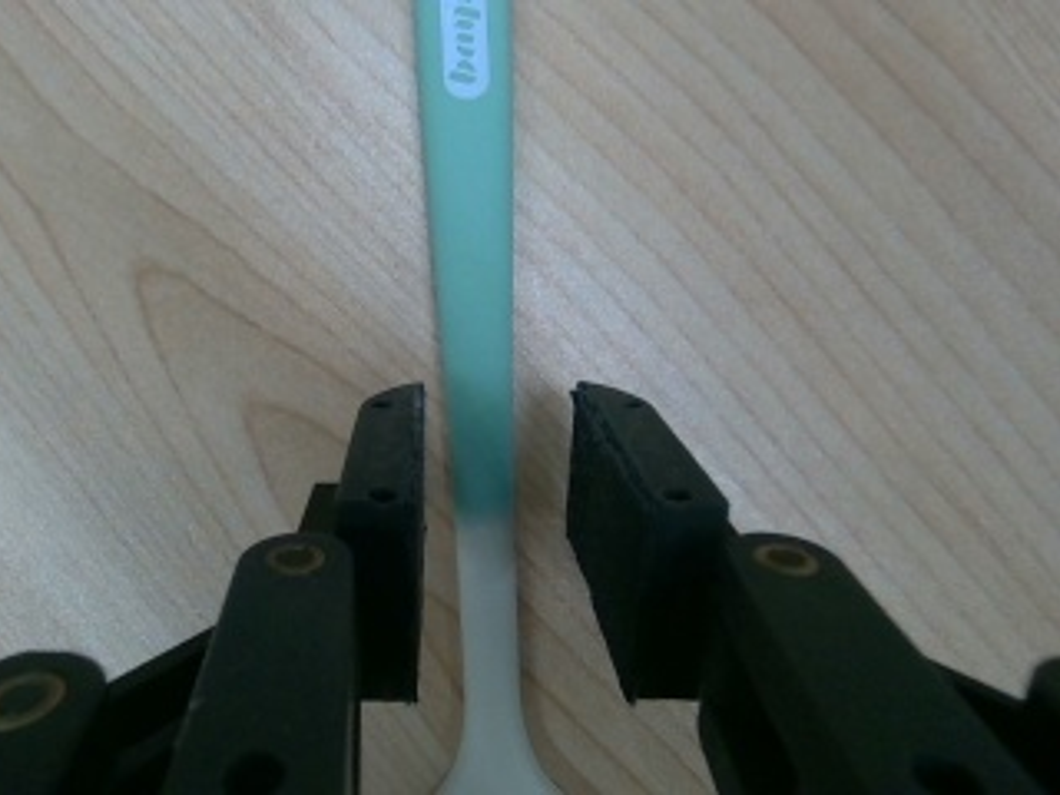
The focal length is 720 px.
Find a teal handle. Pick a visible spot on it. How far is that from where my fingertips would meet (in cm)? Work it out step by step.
Where the fingertips would meet: pixel (496, 439), depth ~ 11.2 cm
Teal handle: pixel (481, 362), depth ~ 11.5 cm
Ahead = object depth - fingertip depth = 11.5 - 11.2 = 0.3 cm
Right of the fingertips ~ -0.2 cm
Down from the fingertips ~ -1.2 cm
Total distance = sqrt(ahead**2 + right**2 + down**2) = sqrt(0.3**2 + (-0.2)**2 + (-1.2)**2) = 1.3 cm
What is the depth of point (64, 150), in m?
0.115
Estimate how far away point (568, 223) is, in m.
0.117
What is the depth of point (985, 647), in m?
0.120
